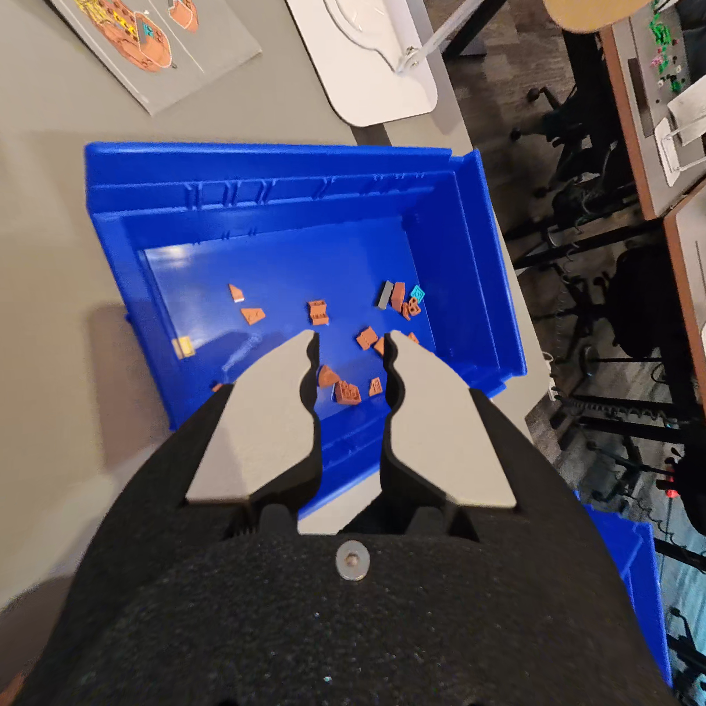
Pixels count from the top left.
The camera is separated from the point at (487,104) by 1.724m.
The point at (603,320) lies at roughly 2.270m from the camera.
Comparing how far the point at (408,116) and the point at (485,107) are from the camera, the nearer is the point at (408,116).
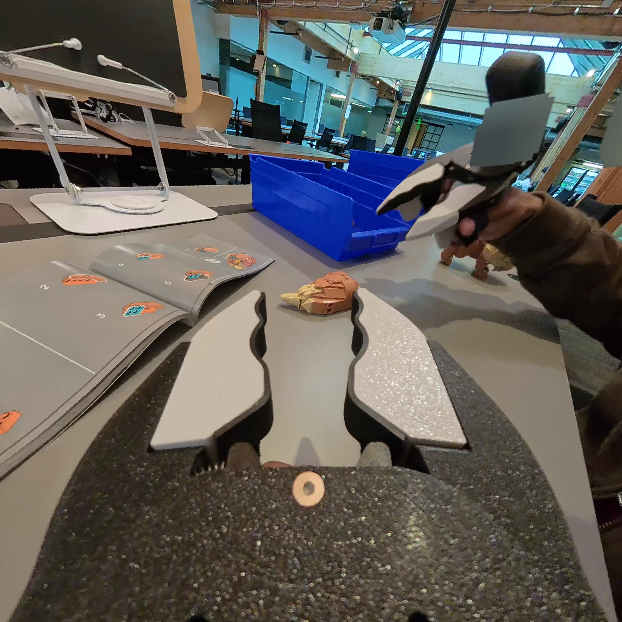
The camera is separated from the point at (177,329) by 0.239m.
The point at (577,585) lies at roughly 0.042m from the camera.
Comparing how far the point at (96,156) and the point at (410,445) are from the camera, the nearer is the point at (410,445).
